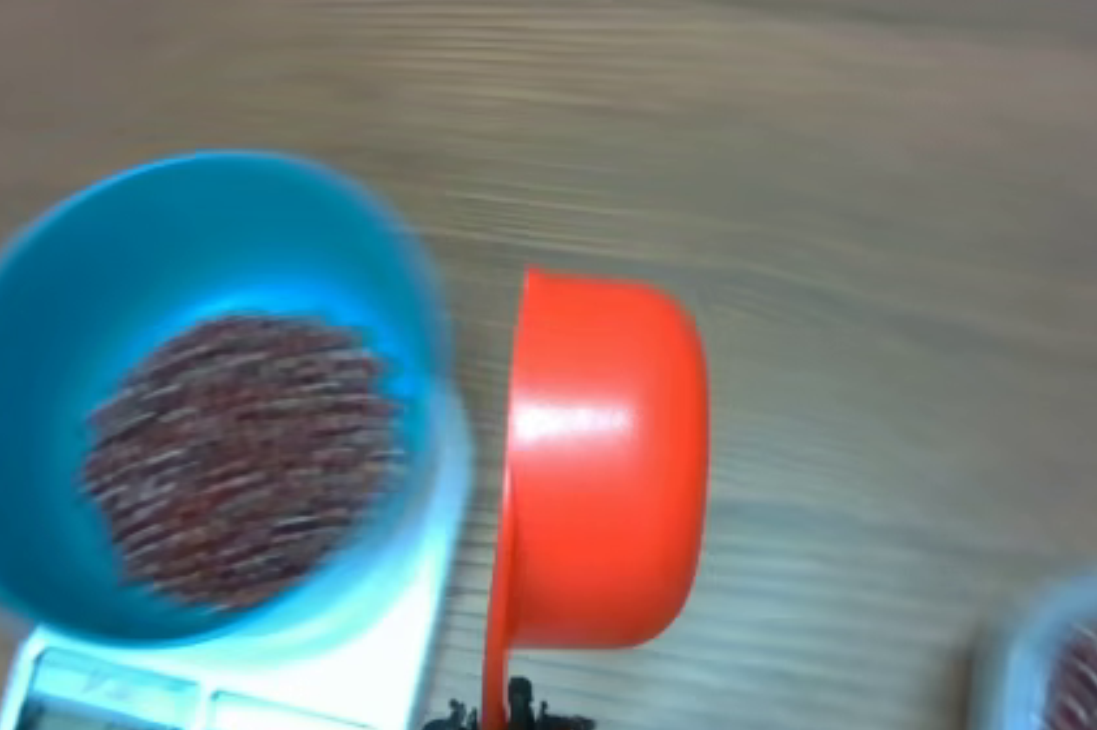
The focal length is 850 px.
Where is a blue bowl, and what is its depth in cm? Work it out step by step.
Position in the image: (212, 235)
Opposite edges: (185, 157), (185, 640)
Size in pixels = 640 − 157 = 483 px
Actual size ≈ 16.3 cm
Depth = focal length × actual size ÷ size in pixels = 850 × 16.3 ÷ 483 = 28.7 cm
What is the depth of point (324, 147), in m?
0.42
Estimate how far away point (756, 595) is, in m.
0.32
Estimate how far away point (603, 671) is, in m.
0.32
